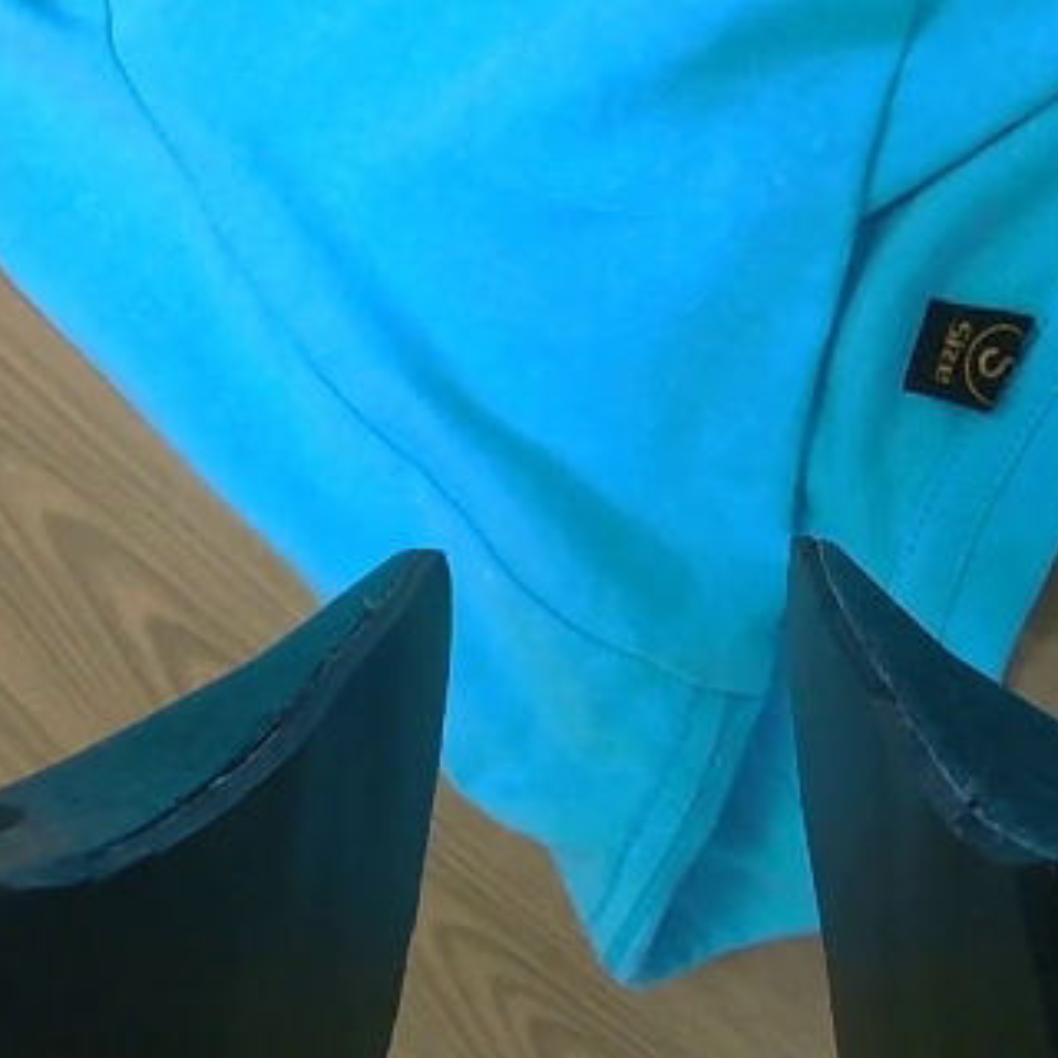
- Say the depth of the small dark label. Answer in a sentence.
- The depth is 8.1 in.
- Can I get the width of the small dark label? Answer in a sentence.
- I'd put it at 0.6 in.
- Distance of the cloth from the lens? Answer in a sentence.
- The cloth sits about 9.0 in away.
- How far do you reckon the cloth at (490, 41) is from the small dark label at (967, 355)? Answer in a sentence.
- My estimate is 3.9 in.
